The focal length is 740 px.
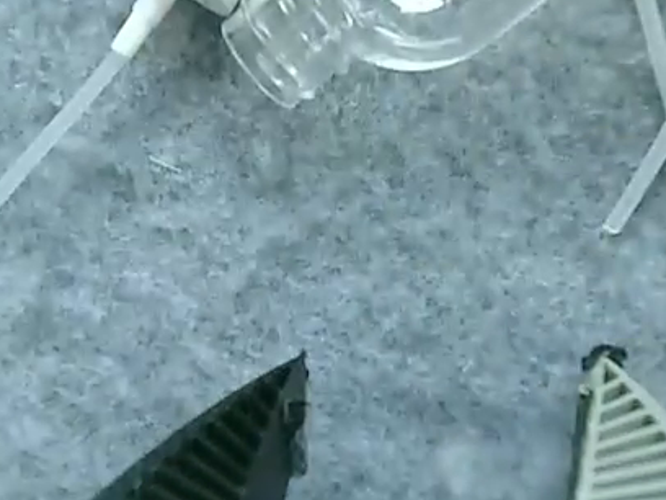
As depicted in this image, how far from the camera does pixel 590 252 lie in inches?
5.10

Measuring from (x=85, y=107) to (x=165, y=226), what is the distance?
0.094ft

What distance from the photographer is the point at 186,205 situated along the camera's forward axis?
14.1 centimetres

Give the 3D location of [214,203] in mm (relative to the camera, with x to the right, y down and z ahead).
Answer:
(-22, -9, 140)

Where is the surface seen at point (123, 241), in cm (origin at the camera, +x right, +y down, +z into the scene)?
(-4.0, -0.2, 14.2)

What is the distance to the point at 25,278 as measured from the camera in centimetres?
14.5

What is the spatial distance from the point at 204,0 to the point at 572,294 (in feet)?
0.276

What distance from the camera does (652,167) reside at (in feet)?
0.424

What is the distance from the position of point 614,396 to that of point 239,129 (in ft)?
0.264

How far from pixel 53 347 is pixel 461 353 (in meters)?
0.078

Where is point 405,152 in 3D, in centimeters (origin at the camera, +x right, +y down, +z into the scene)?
(1.3, -1.8, 13.5)

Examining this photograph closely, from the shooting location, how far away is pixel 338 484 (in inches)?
5.26

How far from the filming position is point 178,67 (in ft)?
0.469

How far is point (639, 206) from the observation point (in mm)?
129

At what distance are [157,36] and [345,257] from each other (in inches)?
2.22

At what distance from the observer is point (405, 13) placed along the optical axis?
13.7cm

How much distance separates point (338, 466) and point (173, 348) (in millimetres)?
38

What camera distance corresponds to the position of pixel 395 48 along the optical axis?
13.7 cm
